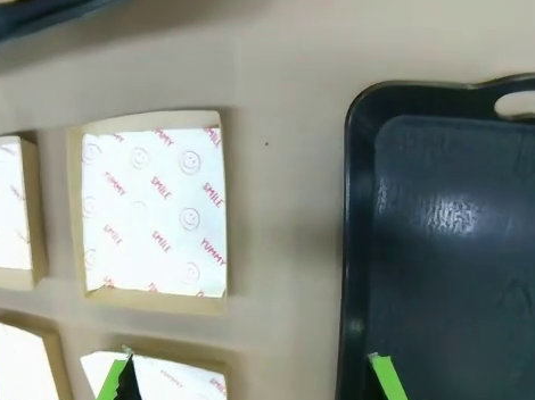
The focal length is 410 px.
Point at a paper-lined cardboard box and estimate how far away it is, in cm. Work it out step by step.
Position in the image: (146, 171)
Edges: (143, 114), (152, 308)
Apparent size = sqrt((152 - 143)**2 + (308 - 114)**2) = 194 px
Physical size ~ 16.3 cm
Distance = focal length * physical size / apparent size = 410 * 16.3 / 194 = 34.4 cm
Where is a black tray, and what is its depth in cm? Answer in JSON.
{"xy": [475, 260], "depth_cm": 25.7}
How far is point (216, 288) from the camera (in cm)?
32.6
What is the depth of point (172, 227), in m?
0.33
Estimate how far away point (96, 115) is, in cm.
32.2
